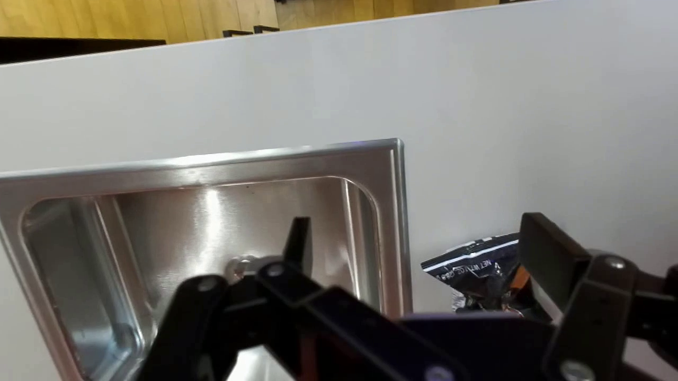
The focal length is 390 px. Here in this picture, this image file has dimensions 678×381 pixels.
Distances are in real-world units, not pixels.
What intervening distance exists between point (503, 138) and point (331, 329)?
1.311 ft

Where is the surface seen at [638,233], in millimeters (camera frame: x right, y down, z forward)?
(351, 49, 459)

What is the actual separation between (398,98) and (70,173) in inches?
14.83

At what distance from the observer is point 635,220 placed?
0.45m

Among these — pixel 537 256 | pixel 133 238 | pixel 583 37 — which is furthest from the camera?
pixel 133 238

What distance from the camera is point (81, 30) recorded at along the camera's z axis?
1282 millimetres

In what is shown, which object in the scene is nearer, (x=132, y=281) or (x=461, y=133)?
(x=461, y=133)

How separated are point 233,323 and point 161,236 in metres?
0.52

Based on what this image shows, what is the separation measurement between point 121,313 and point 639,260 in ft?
2.33

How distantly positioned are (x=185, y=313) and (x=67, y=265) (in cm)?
52.4

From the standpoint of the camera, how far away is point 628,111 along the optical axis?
0.41 meters

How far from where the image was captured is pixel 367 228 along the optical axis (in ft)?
1.71

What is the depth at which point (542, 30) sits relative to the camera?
15.35 inches

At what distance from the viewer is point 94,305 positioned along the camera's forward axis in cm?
55.0

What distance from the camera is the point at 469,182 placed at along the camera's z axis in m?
0.45

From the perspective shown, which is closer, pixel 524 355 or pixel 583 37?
pixel 524 355

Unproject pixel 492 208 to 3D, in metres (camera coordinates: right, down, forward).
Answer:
(0.178, 0.019, 0.458)

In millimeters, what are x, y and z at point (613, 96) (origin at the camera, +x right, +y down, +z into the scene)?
(285, -100, 407)

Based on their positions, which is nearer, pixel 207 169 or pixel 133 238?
pixel 207 169

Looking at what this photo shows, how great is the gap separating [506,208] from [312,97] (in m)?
0.26

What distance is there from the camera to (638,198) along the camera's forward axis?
17.47 inches

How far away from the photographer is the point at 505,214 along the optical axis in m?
0.46

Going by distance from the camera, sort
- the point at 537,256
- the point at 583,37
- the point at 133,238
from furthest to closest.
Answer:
the point at 133,238 → the point at 583,37 → the point at 537,256
